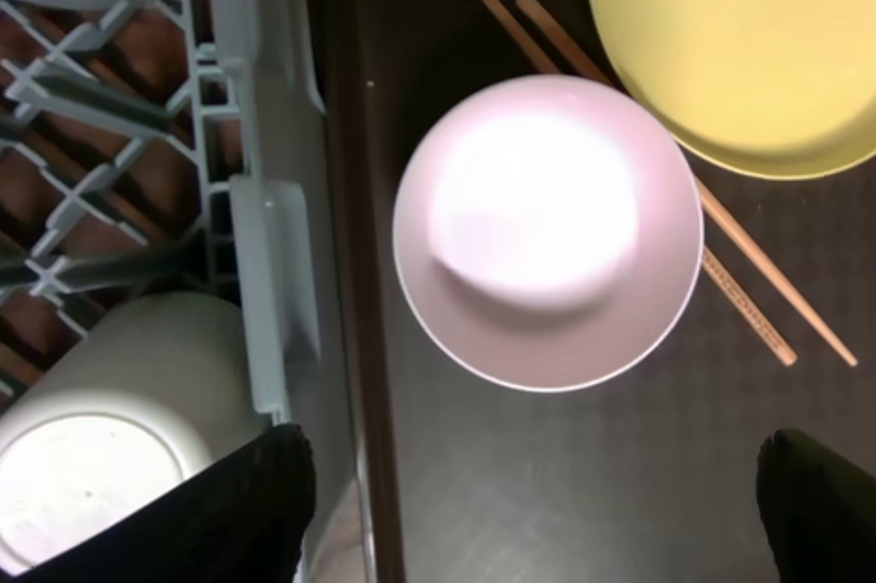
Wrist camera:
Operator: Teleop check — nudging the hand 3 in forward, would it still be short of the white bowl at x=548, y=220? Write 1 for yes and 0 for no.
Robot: 1
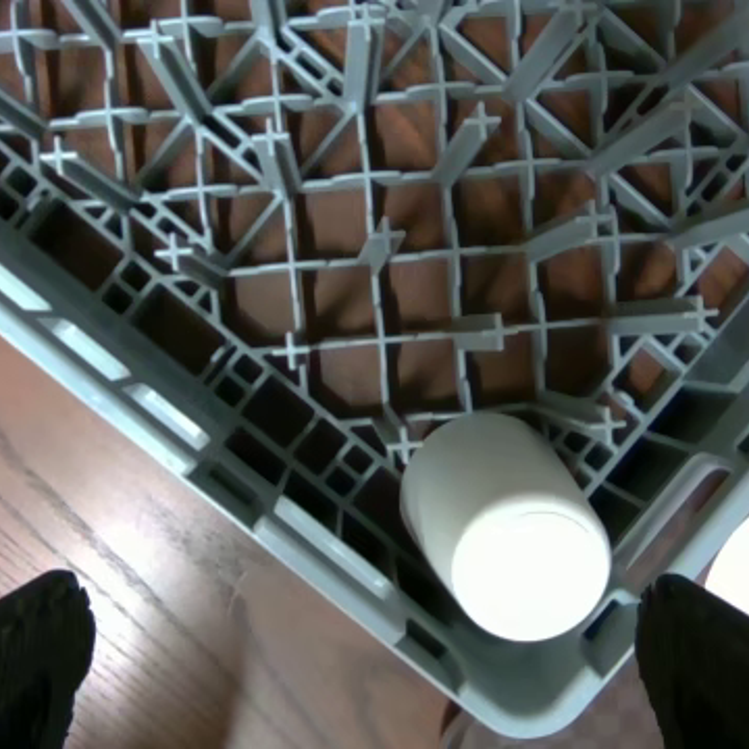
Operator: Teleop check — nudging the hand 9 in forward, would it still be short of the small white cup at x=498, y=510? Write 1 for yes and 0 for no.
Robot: 0
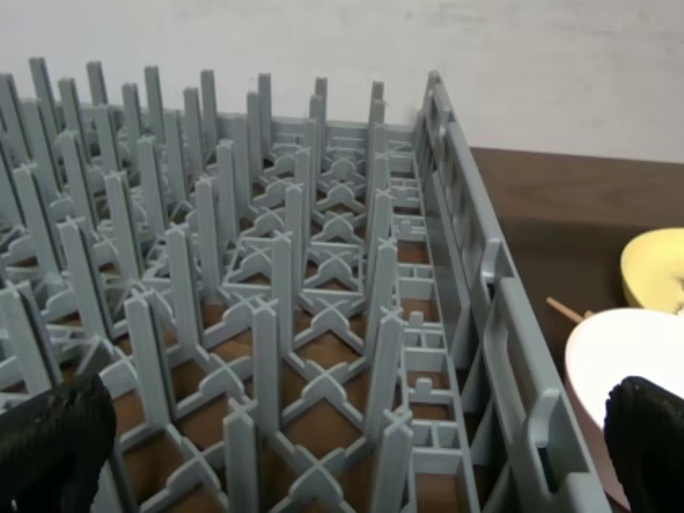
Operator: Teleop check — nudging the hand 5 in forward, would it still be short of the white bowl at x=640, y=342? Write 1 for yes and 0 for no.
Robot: 1
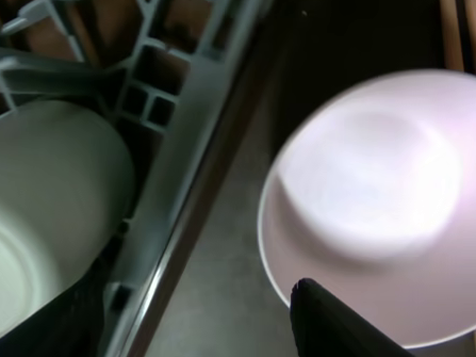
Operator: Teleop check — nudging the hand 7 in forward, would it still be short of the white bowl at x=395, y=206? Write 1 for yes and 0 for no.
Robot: 0
